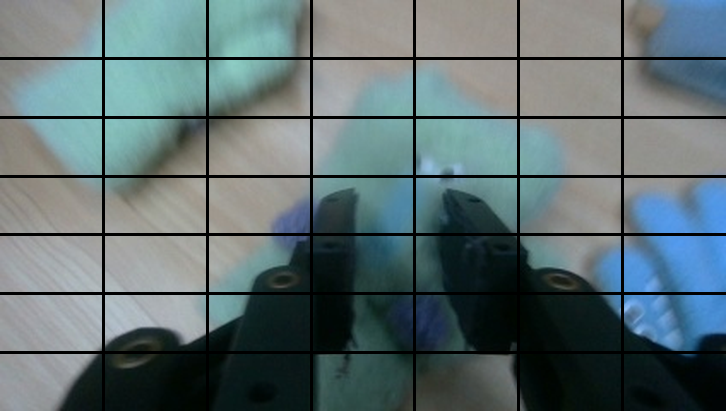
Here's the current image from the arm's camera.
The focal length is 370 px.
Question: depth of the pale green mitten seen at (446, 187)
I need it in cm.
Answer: 9.4cm

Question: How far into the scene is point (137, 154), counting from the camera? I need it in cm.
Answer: 12.1cm

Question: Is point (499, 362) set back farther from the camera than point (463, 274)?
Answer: yes

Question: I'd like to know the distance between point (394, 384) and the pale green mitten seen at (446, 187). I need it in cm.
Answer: 4.9cm

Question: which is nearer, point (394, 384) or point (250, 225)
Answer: point (394, 384)

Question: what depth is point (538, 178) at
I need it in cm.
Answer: 10.1cm

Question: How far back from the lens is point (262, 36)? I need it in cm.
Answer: 13.6cm

